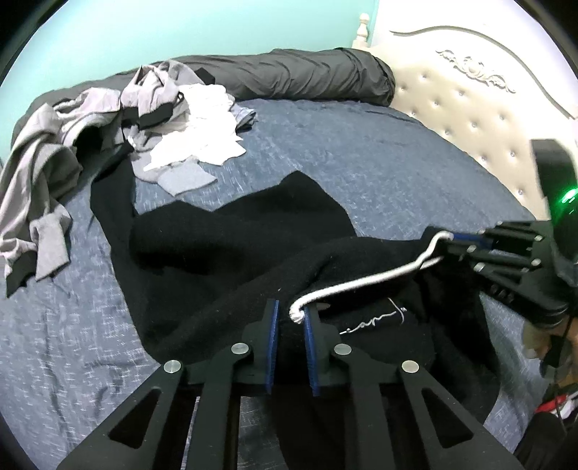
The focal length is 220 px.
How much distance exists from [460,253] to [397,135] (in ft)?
2.167

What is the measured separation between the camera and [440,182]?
1.470 feet

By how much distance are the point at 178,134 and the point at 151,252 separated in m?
0.380

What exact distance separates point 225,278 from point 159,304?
6.0 centimetres

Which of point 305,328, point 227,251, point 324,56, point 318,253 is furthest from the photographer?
point 324,56

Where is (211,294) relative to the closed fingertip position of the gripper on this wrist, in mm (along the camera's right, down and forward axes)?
(-66, 6, 46)

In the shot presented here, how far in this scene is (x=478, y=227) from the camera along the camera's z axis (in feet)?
1.131

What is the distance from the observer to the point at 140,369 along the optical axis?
0.474ft

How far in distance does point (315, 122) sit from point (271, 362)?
2.194 feet

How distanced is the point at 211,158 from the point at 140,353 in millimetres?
342

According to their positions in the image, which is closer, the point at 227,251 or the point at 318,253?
the point at 318,253

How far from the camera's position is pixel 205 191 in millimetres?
305

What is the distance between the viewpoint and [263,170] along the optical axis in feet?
1.198

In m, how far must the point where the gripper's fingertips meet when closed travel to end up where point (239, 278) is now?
0.061

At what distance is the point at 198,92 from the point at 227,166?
0.301 metres

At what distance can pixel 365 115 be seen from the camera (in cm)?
73.3

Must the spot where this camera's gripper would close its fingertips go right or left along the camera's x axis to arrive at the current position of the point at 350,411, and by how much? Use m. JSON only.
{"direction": "right", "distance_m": 0.018}

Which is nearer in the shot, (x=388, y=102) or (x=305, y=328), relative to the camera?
(x=305, y=328)

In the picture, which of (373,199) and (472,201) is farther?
(472,201)

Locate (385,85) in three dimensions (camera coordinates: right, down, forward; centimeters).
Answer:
(44.6, -75.1, 76.5)

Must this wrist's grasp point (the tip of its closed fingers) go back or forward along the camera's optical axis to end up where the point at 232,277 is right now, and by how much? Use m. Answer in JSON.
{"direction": "forward", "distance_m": 0.047}

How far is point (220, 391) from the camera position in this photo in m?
0.055

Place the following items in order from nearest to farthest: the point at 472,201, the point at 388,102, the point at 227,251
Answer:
the point at 227,251, the point at 472,201, the point at 388,102

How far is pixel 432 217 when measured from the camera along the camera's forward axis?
13.66 inches

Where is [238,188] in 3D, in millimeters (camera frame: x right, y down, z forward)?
(-76, -87, 319)

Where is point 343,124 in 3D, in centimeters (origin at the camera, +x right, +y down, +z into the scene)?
(16.9, -38.3, 61.5)

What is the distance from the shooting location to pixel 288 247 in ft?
0.577
